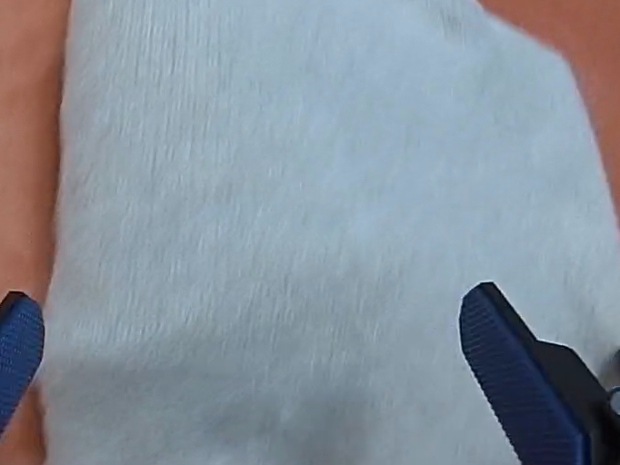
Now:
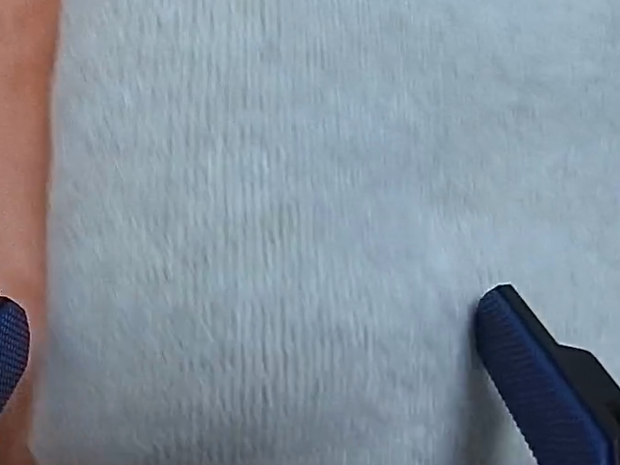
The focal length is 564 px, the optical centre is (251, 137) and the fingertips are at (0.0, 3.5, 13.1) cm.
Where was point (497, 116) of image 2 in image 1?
[392, 139]
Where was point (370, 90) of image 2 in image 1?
[295, 111]
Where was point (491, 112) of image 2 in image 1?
[386, 135]
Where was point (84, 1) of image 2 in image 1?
[92, 38]
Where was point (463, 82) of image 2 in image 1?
[361, 114]
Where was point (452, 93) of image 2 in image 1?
[354, 120]
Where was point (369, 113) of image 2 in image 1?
[295, 126]
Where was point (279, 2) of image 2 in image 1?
[231, 48]
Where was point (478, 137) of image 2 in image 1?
[379, 152]
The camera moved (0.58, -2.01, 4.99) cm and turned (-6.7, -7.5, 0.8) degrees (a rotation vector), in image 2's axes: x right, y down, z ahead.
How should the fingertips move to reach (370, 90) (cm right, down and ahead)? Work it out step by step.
In image 1: (295, 111)
Lens distortion: small
With the camera's turn undone = (295, 111) rotated by (6.7, 7.5, -0.8) degrees = (371, 42)
Parallax in y = 42 − 90 = -48 px
Pixels from centre = 42 − 137 = -95 px
Depth = (focal length × move down − pixels from centre × move ahead) ÷ parallax = (564 × (-2.01) − (-95) × 4.99) ÷ (-48) = (-1133.64 − (-474.05)) ÷ (-48) = -659.59 ÷ (-48) = 13.7 cm
Right of the camera = (x − centre x) × depth ÷ focal length = (370 − 251) × 13.7 ÷ 564 = 2.9 cm
Down from the camera = (y − centre y) × depth ÷ focal length = (90 − 137) × 13.7 ÷ 564 = -1.1 cm
From the fingertips = (right, down, depth) − fingertips = (2.9, -1.1, 13.7) − (0.0, 3.5, 13.1) = (2.9, -4.6, 0.6) cm
Between the fingers? no
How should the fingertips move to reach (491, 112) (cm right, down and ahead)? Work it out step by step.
In image 1: (386, 135)
Lens distortion: significant, but it mostly cancels in the depth
With the camera's turn undone = (386, 135) rotated by (6.7, 7.5, -0.8) degrees = (468, 65)
Parallax in y = 65 − 112 = -47 px
Pixels from centre = 65 − 137 = -72 px
Depth = (focal length × move down − pixels from centre × move ahead) ÷ parallax = (564 × (-2.01) − (-72) × 4.99) ÷ (-47) = (-1133.64 − (-359.28)) ÷ (-47) = -774.36 ÷ (-47) = 16.5 cm
Right of the camera ≈ 7.5 cm
Down from the camera ≈ -0.8 cm
From the fingertips = (right, down, depth) − fingertips = (7.5, -0.8, 16.5) − (0.0, 3.5, 13.1) = (7.5, -4.3, 3.4) cm
Between the fingers? no
